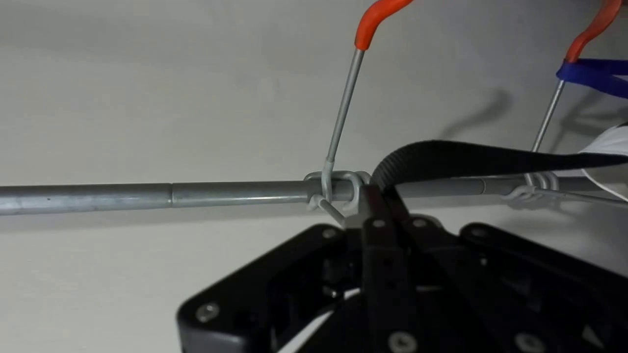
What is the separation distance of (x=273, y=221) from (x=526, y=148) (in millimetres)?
652

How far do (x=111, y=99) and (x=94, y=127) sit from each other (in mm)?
50

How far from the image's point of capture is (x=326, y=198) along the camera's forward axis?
1.502 ft

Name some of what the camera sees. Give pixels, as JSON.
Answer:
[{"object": "black strap", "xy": [451, 159]}]

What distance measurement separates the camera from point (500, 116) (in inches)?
33.69

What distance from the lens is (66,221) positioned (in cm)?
47.1

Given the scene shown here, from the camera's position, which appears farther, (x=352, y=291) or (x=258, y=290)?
(x=352, y=291)

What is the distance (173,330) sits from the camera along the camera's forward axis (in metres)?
0.08

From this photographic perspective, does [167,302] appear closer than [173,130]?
Yes

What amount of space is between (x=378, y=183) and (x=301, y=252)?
6.9 centimetres

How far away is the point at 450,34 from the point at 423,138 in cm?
30.9

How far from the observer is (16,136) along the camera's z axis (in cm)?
47.7

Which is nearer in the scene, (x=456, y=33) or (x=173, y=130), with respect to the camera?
(x=173, y=130)

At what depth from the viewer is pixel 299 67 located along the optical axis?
676 mm

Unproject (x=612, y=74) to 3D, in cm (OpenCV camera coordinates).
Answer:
(44.8, -15.6, 54.5)

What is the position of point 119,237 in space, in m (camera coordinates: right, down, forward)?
(-0.267, 0.081, 0.488)

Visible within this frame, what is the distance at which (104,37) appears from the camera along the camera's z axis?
1.824ft

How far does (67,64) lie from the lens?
1.724 ft
